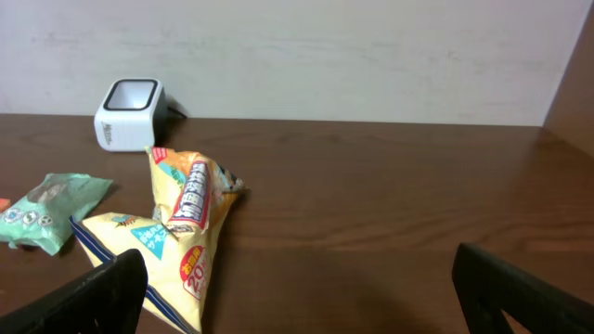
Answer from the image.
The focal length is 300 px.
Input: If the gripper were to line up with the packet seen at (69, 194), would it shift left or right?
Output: Left.
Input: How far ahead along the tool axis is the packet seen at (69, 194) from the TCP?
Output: 21.3 cm.
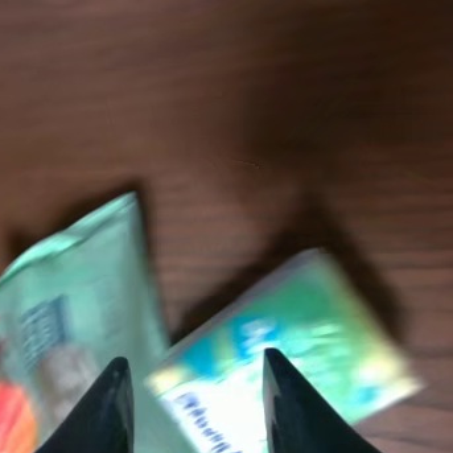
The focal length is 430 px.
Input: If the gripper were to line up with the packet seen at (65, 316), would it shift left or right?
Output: Left.
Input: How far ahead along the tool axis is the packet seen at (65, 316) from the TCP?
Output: 4.9 cm.
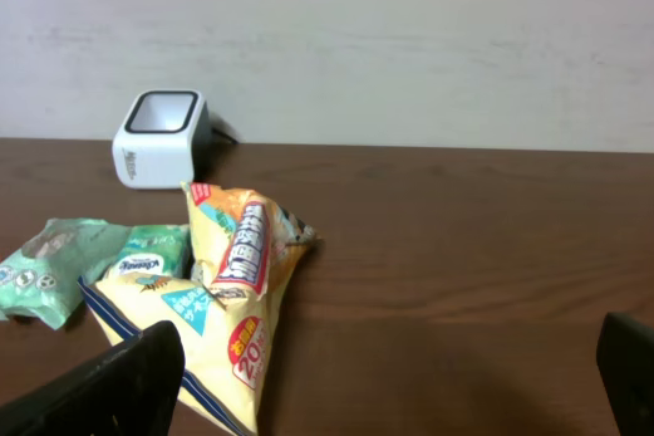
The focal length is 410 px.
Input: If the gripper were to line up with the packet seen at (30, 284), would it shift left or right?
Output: Left.
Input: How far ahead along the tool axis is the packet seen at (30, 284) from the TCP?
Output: 16.7 cm.
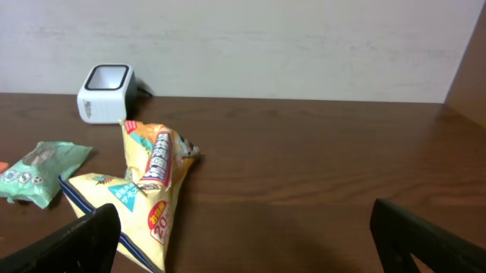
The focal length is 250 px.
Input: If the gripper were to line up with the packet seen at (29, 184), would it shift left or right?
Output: Left.
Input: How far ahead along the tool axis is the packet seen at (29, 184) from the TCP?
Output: 16.4 cm.
